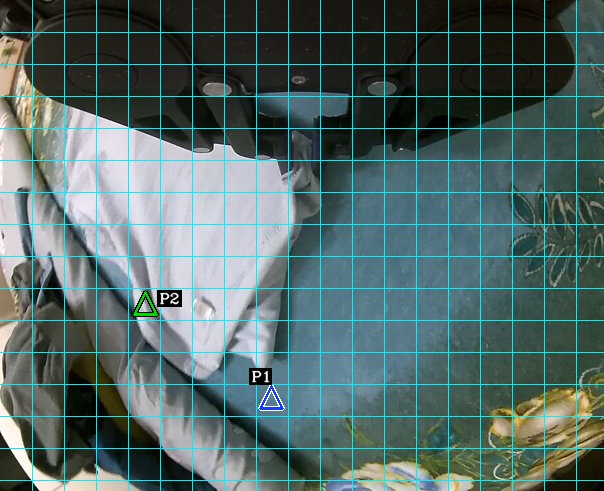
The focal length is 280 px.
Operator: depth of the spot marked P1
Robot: 251 mm.
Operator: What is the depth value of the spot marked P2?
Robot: 236 mm.
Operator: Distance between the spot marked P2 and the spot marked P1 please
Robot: 154 mm.
